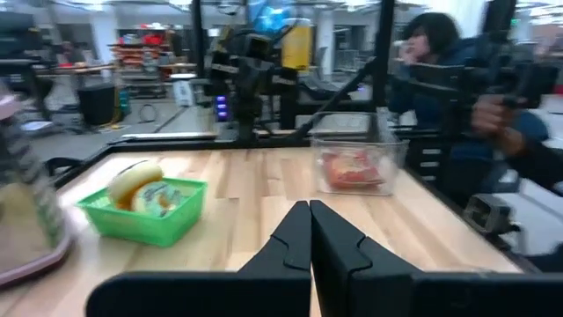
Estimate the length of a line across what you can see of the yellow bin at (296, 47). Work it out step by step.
Real span ≈ 11.1 cm
Edge pixels: (282, 44), (311, 44)
Apparent span = 311 − 282 = 29 px
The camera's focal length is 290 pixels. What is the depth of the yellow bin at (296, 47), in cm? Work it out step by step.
Distance = focal length × real span ÷ apparent span = 290 × 11.1 ÷ 29 = 111.0 cm
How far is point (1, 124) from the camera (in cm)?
30.2
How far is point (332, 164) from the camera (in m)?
0.526
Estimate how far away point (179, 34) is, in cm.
480.1
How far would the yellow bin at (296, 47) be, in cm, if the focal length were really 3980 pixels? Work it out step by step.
Distance = focal length × real span ÷ apparent span = 3980 × 11.1 ÷ 29 = 1523.4 cm
